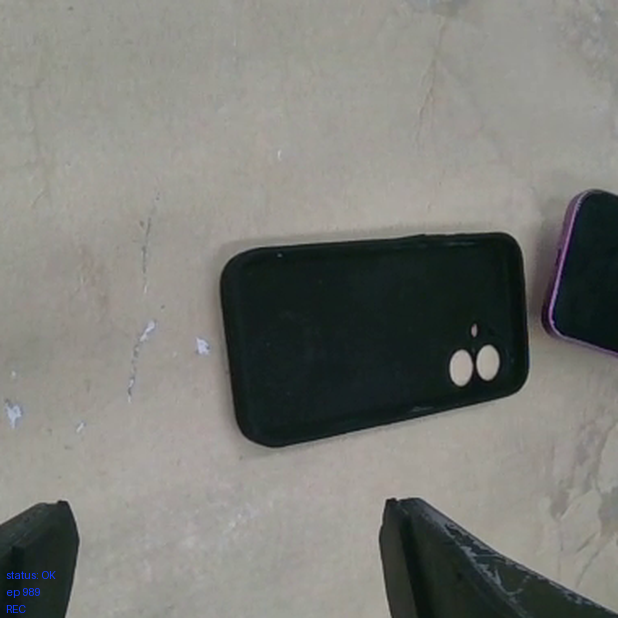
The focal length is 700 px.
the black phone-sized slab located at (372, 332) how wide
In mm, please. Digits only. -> 78
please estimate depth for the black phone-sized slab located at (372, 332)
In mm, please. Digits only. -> 293
